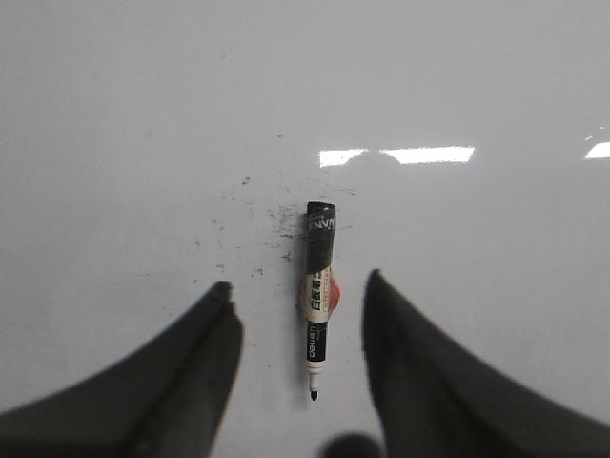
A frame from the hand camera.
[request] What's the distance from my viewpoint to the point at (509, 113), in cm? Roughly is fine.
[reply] 35 cm.
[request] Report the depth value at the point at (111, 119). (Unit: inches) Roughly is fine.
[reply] 14 in.
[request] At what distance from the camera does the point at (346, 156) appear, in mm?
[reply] 350 mm.
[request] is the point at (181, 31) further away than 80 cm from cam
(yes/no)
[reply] No.
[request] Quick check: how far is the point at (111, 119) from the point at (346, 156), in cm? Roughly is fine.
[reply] 17 cm.
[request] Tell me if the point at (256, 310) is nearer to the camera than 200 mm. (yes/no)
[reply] No.
